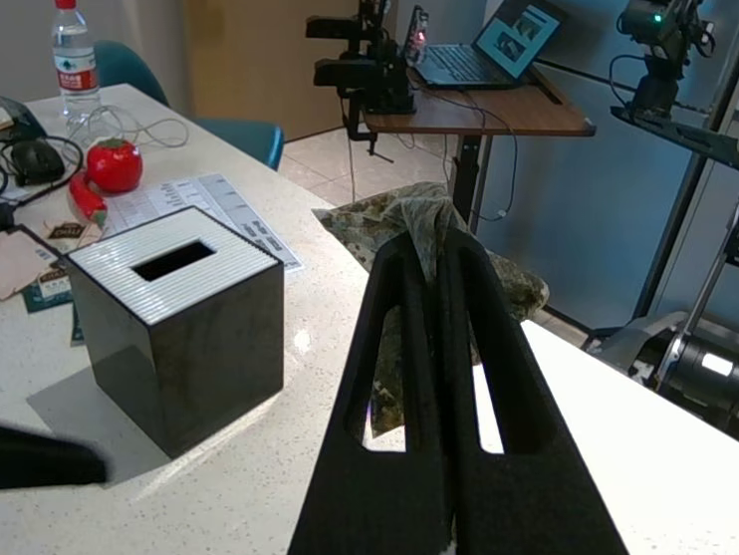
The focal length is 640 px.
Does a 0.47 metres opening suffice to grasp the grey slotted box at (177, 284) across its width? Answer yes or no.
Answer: yes
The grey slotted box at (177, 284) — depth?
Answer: 0.536 metres
